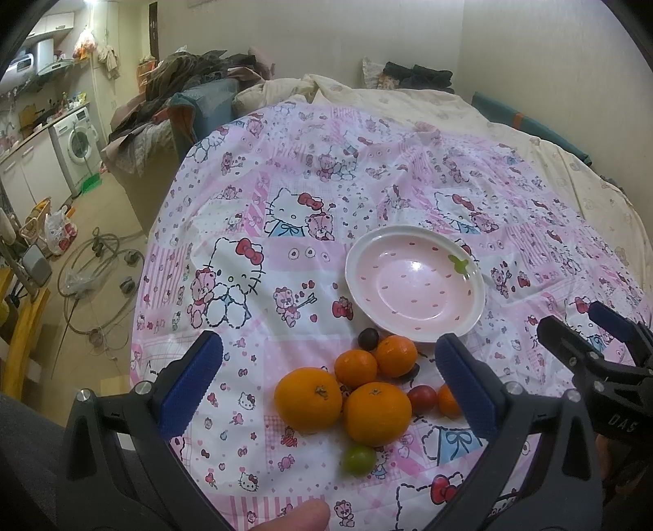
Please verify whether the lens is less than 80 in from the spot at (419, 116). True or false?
true
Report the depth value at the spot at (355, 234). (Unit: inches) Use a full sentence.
The camera is separated from the spot at (355, 234) by 15.3 in.
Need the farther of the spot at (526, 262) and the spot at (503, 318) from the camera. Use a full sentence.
Between the spot at (526, 262) and the spot at (503, 318), the more distant from the lens is the spot at (526, 262).
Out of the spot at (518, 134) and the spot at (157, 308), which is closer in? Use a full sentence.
Of the spot at (518, 134) and the spot at (157, 308), the lower depth value goes to the spot at (157, 308).
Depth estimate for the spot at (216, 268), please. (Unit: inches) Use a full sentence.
From where the picture was taken, the spot at (216, 268) is about 12.1 in away.
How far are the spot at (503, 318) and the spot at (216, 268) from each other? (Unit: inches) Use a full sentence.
Going straight from the spot at (503, 318) to the spot at (216, 268) covers 16.0 in.
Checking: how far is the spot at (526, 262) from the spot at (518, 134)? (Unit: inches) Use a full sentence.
The estimated distance from the spot at (518, 134) to the spot at (526, 262) is 35.3 in.
